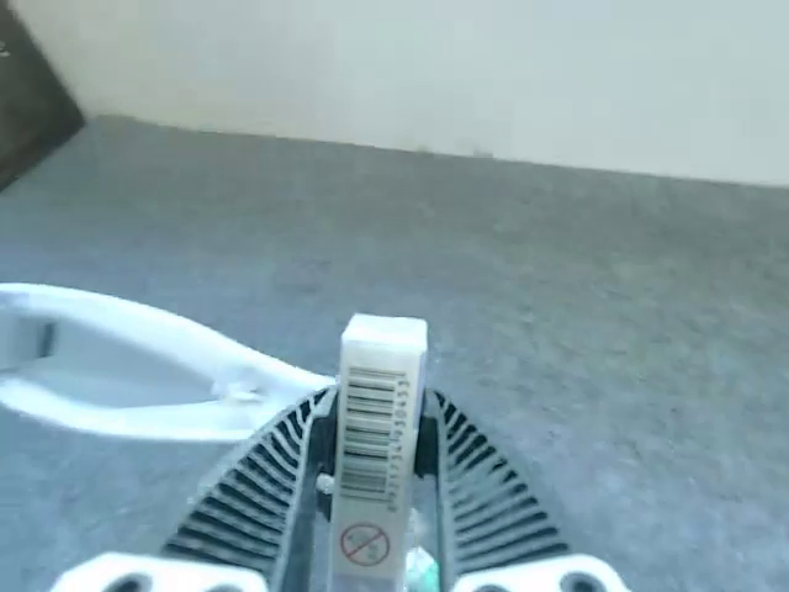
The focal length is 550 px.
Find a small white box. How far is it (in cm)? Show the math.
Pixel: (384, 370)
Opposite edges: (336, 452), (414, 457)
Size in pixels = sqrt((414 - 336)^2 + (457 - 452)^2) = 78 px
Actual size: about 1.7 cm
Depth = focal length * actual size / size in pixels = 550 * 1.7 / 78 = 12.0 cm
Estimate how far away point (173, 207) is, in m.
0.530
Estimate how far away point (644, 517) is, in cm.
28.5
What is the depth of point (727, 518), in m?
0.278
